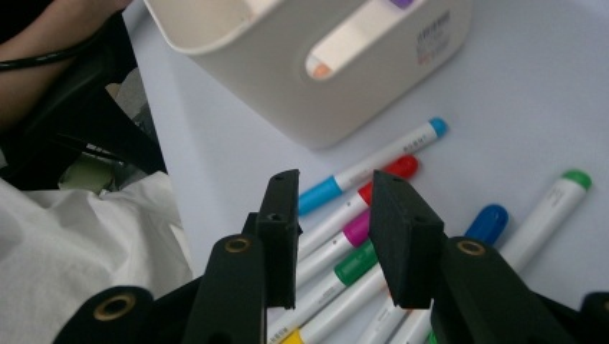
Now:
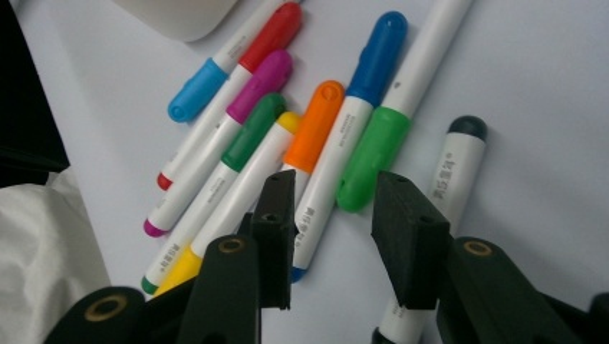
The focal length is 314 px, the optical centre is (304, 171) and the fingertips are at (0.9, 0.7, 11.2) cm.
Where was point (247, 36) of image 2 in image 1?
[368, 171]
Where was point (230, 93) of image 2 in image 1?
[348, 217]
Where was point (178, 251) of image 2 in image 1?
[286, 333]
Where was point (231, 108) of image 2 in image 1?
[348, 230]
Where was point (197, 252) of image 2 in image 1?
[304, 340]
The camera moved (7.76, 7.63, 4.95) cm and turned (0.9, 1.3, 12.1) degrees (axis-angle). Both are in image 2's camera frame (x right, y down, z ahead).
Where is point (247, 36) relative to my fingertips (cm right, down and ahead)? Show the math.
Same point in image 1: (368, 171)
Lens distortion: small
Corrected for the turn = (368, 171) rotated by (-0.9, -1.3, -12.1) degrees = (360, 163)
Disparity in y = 163 − 36 = 127 px
Pixels from centre = 163 − 171 = -8 px
Depth = (focal length × move down − pixels from centre × move ahead) / disparity = (314 × 7.63 − (-8) × 4.95) / 127 = (2395.82 − (-39.6)) / 127 = 2435.42 / 127 = 19.2 cm
Right of the camera = (x − centre x) × depth / focal length = (247 − 304) × 19.2 / 314 = -3.5 cm
Down from the camera = (y − centre y) × depth / focal length = (36 − 171) × 19.2 / 314 = -8.3 cm
Offset = (right, down, depth) − fingertips = (-3.5, -8.3, 19.2) − (0.9, 0.7, 11.2) = (-4.4, -9.0, 8.0) cm
If I closed now, would that point be between the fingertips? no
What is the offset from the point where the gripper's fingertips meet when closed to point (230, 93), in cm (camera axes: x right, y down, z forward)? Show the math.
Same point in image 1: (348, 217)
Lens distortion: small
Corrected for the turn = (348, 217) rotated by (-0.9, -1.3, -12.1) degrees = (350, 212)
Disparity in x = 350 − 230 = 120 px
Pixels from centre = 350 − 304 = 46 px
Depth = (focal length × move right − pixels from centre × move ahead) / disparity = (314 × 7.76 − 46 × 4.95) / 120 = (2436.64 − 227.7) / 120 = 2208.94 / 120 = 18.4 cm
Right of the camera = (x − centre x) × depth / focal length = (230 − 304) × 18.4 / 314 = -4.3 cm
Down from the camera = (y − centre y) × depth / focal length = (93 − 171) × 18.4 / 314 = -4.6 cm
Offset = (right, down, depth) − fingertips = (-4.3, -4.6, 18.4) − (0.9, 0.7, 11.2) = (-5.2, -5.3, 7.2) cm
If I closed now, would that point be between the fingertips? no
